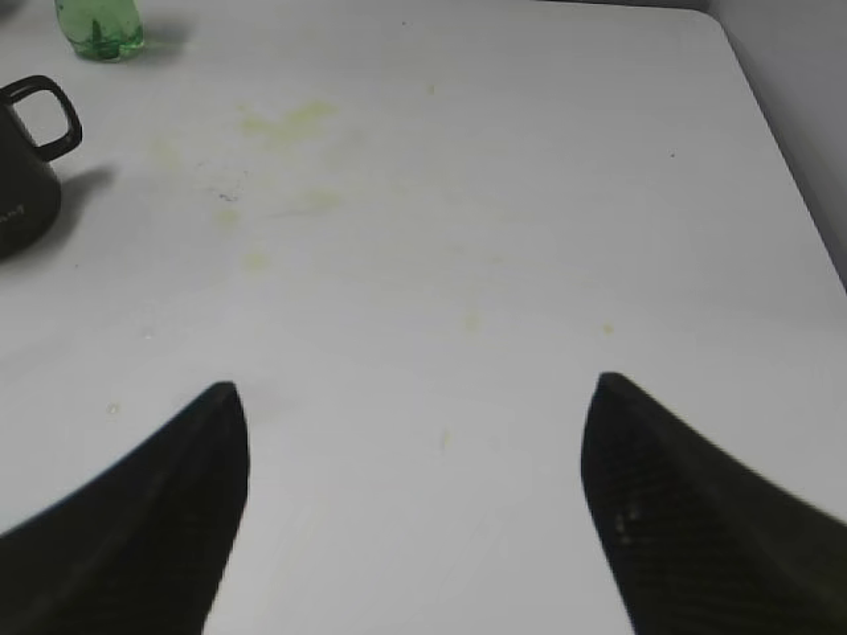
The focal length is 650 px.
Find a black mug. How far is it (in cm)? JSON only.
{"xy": [31, 191], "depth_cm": 39.1}
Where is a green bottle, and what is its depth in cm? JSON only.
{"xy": [103, 32], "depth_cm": 51.9}
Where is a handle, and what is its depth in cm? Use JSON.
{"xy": [24, 86], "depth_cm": 38.5}
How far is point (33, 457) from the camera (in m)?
0.322
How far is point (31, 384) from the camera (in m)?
0.347
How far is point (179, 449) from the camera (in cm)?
9.1
